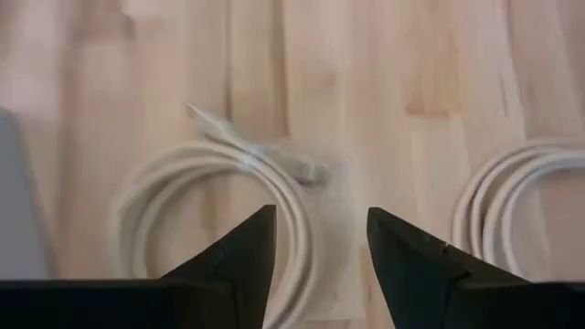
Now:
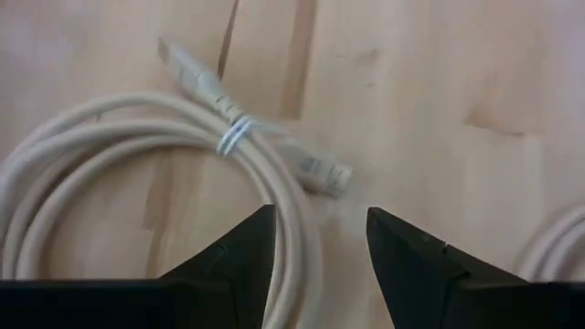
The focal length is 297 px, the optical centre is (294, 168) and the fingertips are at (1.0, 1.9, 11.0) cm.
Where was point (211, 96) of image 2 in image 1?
[229, 136]
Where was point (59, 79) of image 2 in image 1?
[122, 141]
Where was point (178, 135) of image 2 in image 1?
[213, 166]
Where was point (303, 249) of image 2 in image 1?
[308, 233]
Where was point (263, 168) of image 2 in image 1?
[273, 177]
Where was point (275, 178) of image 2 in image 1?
[282, 182]
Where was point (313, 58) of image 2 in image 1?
[290, 90]
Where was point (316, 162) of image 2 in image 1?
[306, 166]
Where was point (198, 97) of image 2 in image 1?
[220, 139]
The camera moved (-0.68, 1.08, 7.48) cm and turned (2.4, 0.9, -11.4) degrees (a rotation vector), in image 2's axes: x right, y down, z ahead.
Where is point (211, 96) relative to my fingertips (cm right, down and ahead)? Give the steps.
Match in image 1: (229, 136)
Lens distortion: small
With the camera's turn undone = (229, 136) rotated by (-2.4, -0.9, 11.4) degrees = (231, 136)
Disparity in y = 136 - 96 = 40 px
Pixels from centre = 136 - 168 = -32 px
Depth = (focal length * move down - pixels from centre * move ahead) / disparity = (297 * 1.08 - (-32) * 7.48) / 40 = (320.76 - (-239.36)) / 40 = 560.12 / 40 = 14.0 cm
Right of the camera = (x - centre x) * depth / focal length = (211 - 294) * 14.0 / 297 = -3.9 cm
Down from the camera = (y - centre y) * depth / focal length = (96 - 168) * 14.0 / 297 = -3.4 cm
Offset = (right, down, depth) - fingertips = (-3.9, -3.4, 14.0) - (1.0, 1.9, 11.0) = (-4.9, -5.3, 3.0) cm
If I closed now, would that point be between the fingertips? no
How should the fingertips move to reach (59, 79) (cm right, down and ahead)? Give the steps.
Match in image 1: (122, 141)
Lens distortion: small
With the camera's turn undone = (122, 141) rotated by (-2.4, -0.9, 11.4) degrees = (124, 119)
Disparity in x = 124 - 59 = 65 px
Pixels from centre = 124 - 294 = -170 px
Depth = (focal length * move right - pixels from centre * move ahead) / disparity = (297 * (-0.68) - (-170) * 7.48) / 65 = (-201.96 - (-1271.6)) / 65 = 1069.64 / 65 = 16.5 cm
Right of the camera: about -13.3 cm
Down from the camera: about -5.0 cm
Offset = (right, down, depth) - fingertips = (-13.3, -5.0, 16.5) - (1.0, 1.9, 11.0) = (-14.3, -6.9, 5.5) cm
If I closed now, would that point be between the fingertips? no
